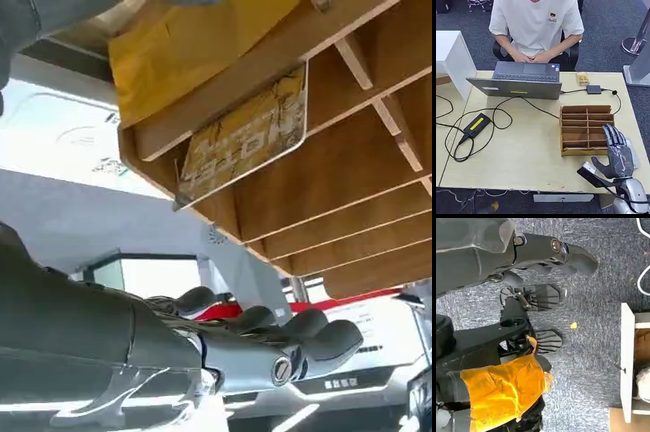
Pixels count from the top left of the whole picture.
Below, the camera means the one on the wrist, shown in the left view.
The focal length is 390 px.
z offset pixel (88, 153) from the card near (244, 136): 0.113 m.
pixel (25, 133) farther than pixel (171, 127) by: 0.051 m.
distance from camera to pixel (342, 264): 0.226 m.
